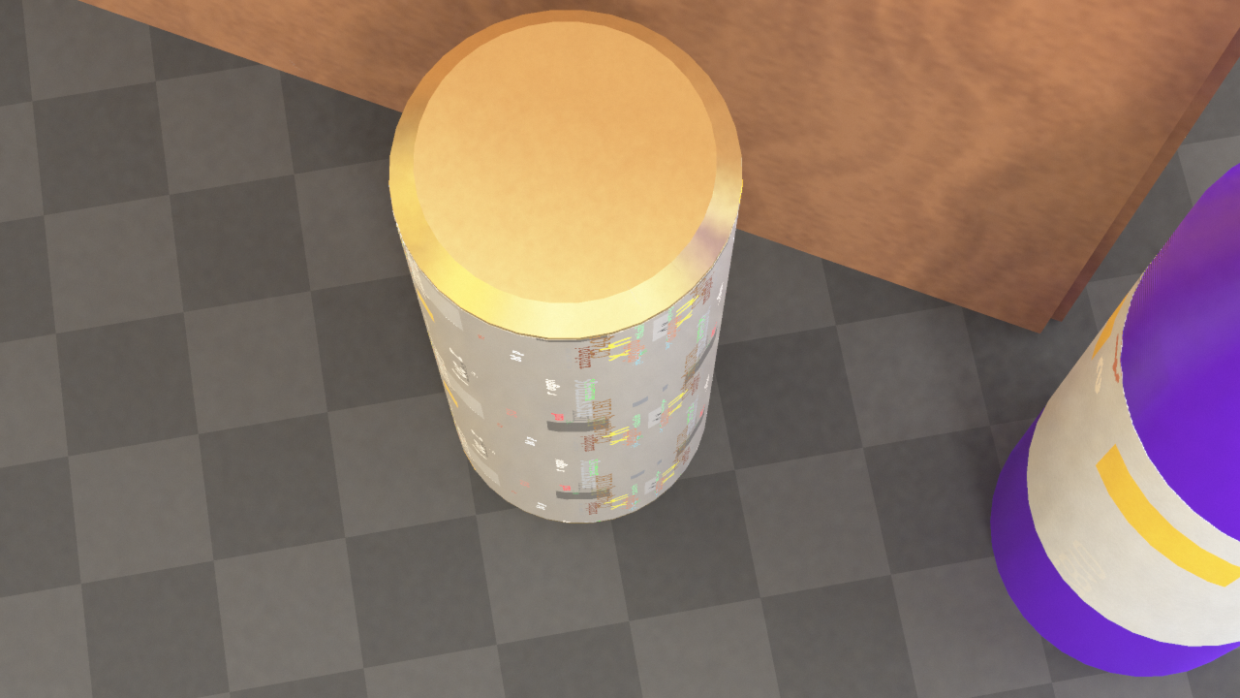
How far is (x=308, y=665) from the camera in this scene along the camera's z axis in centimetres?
41.3

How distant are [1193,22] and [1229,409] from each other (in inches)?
2.34

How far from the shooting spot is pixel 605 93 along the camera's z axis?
0.305 metres

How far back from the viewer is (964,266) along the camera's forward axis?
1.361 ft

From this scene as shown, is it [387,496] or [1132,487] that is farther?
[387,496]

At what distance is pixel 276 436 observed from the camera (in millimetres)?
427

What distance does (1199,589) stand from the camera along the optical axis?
1.094 feet

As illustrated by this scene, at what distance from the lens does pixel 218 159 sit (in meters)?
0.446

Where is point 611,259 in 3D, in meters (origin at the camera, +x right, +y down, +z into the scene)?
(-0.001, -0.013, 0.297)

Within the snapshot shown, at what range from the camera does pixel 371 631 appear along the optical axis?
1.362 ft

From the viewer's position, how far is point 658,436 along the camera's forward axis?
36.9 cm

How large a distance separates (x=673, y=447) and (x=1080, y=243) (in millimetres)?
86

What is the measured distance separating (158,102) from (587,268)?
7.35 inches

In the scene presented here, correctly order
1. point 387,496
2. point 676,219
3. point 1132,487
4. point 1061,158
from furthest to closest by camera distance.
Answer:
point 387,496, point 1061,158, point 1132,487, point 676,219

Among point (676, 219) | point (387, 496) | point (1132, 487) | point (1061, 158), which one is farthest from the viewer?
point (387, 496)

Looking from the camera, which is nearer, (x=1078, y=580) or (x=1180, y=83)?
(x=1180, y=83)

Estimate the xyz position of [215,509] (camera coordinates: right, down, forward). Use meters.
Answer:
(-0.084, 0.033, 0.423)

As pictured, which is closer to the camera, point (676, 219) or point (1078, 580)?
point (676, 219)

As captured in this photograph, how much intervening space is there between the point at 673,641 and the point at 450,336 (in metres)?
0.118

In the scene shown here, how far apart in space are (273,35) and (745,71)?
11.9 centimetres

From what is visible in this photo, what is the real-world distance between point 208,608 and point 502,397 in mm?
112

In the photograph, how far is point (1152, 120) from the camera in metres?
0.330

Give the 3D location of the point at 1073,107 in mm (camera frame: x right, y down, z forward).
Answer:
(75, -40, 335)
